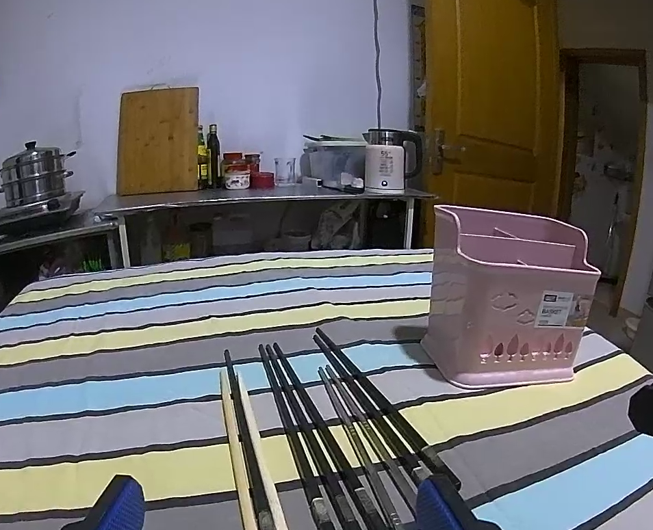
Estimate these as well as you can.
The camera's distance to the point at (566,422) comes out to 0.29 metres.
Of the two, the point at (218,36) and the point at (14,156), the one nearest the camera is the point at (14,156).
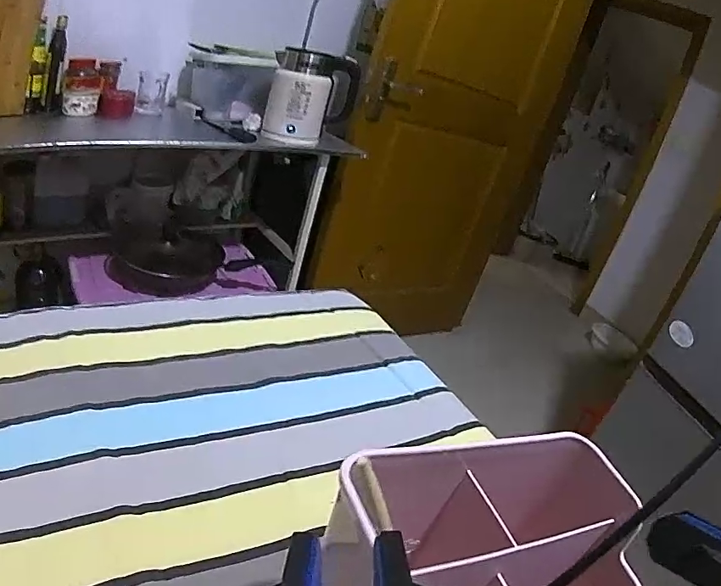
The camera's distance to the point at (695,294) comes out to 0.91 metres.
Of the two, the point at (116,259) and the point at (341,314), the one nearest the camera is the point at (341,314).
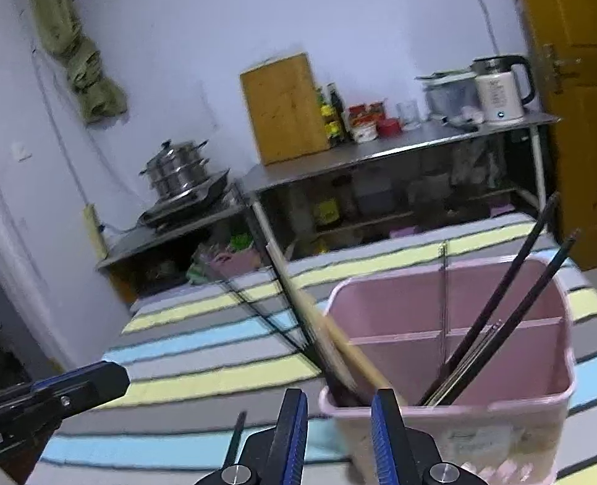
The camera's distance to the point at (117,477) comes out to 0.34 metres.
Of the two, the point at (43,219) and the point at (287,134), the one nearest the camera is the point at (43,219).
